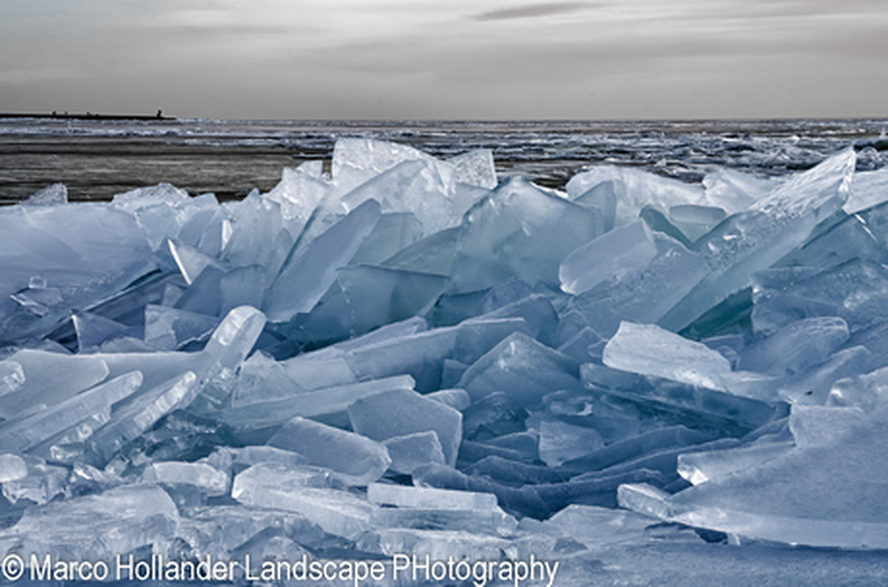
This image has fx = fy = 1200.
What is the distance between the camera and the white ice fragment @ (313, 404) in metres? 3.09 meters
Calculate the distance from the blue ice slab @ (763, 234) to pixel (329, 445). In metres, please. 1.48 meters
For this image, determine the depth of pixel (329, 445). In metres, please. 2.87 meters
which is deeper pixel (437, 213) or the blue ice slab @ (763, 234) pixel (437, 213)
